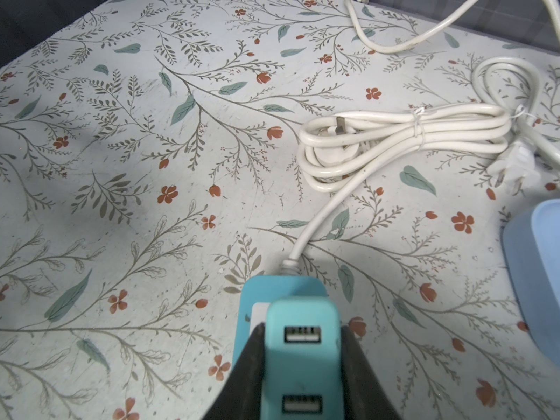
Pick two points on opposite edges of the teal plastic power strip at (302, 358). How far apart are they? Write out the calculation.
Actual span: about 2.4 cm
Opposite edges: (265, 358), (340, 358)
Apparent span = 340 - 265 = 75 px
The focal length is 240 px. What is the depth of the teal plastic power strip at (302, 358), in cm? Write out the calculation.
Depth = focal length * actual span / apparent span = 240 * 2.4 / 75 = 7.7 cm
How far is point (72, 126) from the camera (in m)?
0.232
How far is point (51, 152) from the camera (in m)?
0.219
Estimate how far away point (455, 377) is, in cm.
13.9
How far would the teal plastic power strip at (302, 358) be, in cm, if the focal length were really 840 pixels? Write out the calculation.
Depth = focal length * actual span / apparent span = 840 * 2.4 / 75 = 26.9 cm
